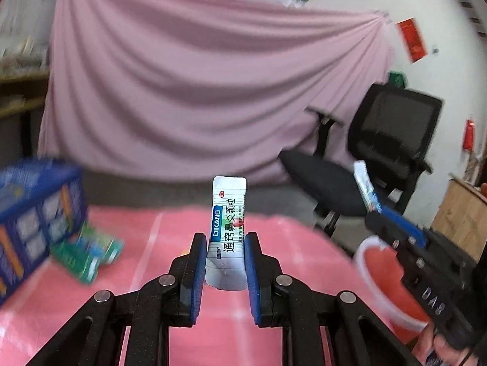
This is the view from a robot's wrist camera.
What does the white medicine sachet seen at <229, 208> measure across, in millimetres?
20mm

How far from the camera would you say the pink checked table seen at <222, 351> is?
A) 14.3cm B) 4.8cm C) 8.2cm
A) 14.3cm

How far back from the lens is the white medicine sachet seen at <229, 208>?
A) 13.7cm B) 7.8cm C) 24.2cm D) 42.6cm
A) 13.7cm

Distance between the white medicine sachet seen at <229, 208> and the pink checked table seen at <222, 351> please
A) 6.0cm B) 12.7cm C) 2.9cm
B) 12.7cm

